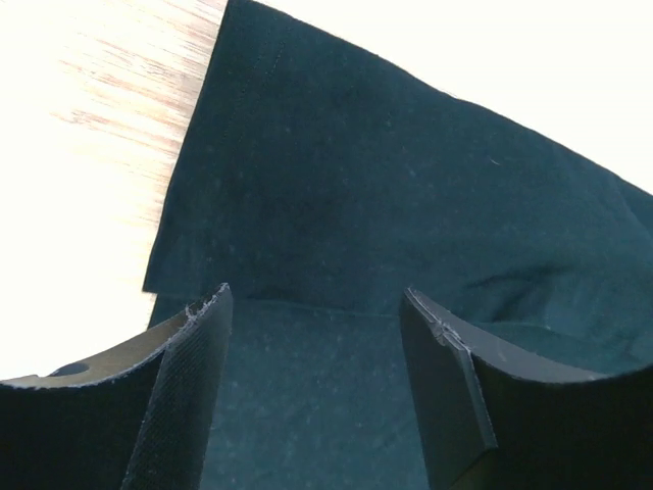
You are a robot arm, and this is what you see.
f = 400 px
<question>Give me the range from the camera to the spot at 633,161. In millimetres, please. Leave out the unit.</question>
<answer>247</answer>
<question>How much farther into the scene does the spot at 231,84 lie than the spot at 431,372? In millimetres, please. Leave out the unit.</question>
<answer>54</answer>
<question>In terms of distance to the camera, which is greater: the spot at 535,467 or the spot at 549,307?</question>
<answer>spot at 549,307</answer>
